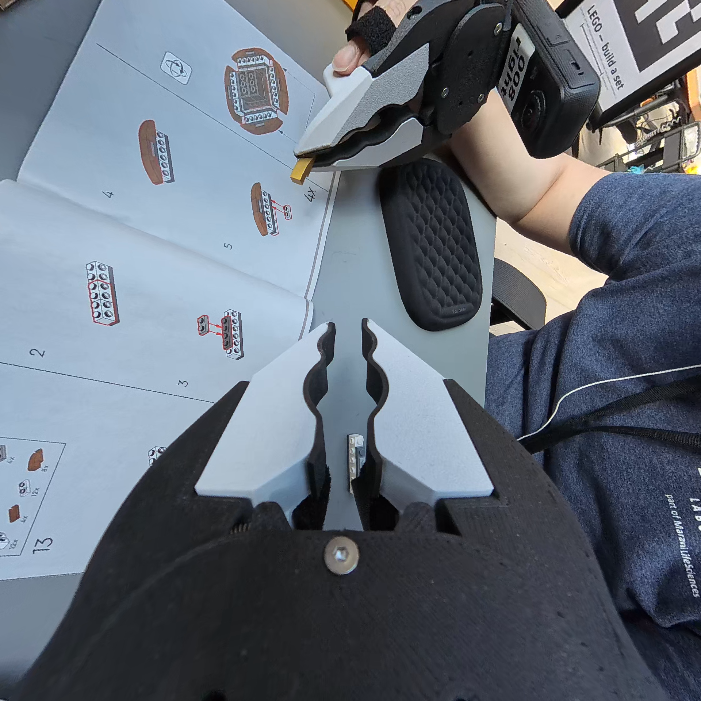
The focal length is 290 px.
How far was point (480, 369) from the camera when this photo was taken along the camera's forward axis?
1.214ft

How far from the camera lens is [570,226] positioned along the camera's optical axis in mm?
382

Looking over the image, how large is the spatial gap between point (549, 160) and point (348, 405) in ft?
1.29

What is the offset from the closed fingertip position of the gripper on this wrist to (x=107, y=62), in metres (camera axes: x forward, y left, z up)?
(0.026, 0.147, 0.161)

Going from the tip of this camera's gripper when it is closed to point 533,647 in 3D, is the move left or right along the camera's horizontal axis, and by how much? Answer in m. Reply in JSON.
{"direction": "right", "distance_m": 0.026}

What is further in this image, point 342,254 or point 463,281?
point 463,281

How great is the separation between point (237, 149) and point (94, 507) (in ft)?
0.82

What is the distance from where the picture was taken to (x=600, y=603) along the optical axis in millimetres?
48

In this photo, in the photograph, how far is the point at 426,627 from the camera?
42 millimetres

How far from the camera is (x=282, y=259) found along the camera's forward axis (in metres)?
0.23

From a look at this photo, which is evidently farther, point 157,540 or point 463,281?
point 463,281

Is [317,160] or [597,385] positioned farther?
[597,385]

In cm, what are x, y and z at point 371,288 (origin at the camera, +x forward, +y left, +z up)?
(28.3, -2.0, 5.9)

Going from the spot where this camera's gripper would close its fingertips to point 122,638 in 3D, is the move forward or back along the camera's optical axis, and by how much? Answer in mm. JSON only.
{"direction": "back", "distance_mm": 111}

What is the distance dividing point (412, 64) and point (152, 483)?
0.25 m

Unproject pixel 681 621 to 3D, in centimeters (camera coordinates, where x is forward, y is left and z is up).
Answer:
(20.3, -22.8, -18.7)

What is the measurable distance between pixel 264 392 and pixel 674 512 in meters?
0.32

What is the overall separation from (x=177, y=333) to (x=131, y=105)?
146mm

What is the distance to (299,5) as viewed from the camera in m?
0.26

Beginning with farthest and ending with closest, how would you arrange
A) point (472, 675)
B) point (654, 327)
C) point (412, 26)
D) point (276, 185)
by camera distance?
point (654, 327) → point (276, 185) → point (412, 26) → point (472, 675)

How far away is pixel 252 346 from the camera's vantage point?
0.21m

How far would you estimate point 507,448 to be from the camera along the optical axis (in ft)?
0.24

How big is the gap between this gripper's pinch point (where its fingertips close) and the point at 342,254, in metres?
0.14

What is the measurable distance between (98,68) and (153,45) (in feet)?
0.14

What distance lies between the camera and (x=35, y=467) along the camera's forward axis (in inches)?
5.94

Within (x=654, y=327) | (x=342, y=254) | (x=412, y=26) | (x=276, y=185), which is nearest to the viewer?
(x=412, y=26)

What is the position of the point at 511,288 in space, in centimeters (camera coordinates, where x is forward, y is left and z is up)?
(54.1, -29.6, 11.5)
